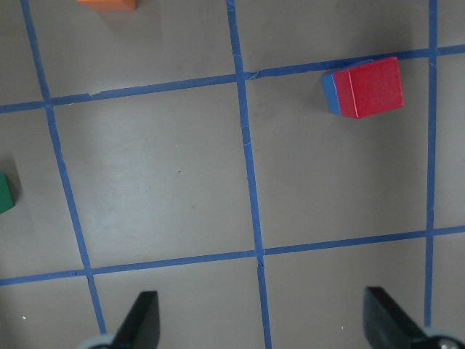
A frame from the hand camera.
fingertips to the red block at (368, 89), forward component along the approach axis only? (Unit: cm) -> 18.2 cm
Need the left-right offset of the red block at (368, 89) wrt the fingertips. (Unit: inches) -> 4.6 in right
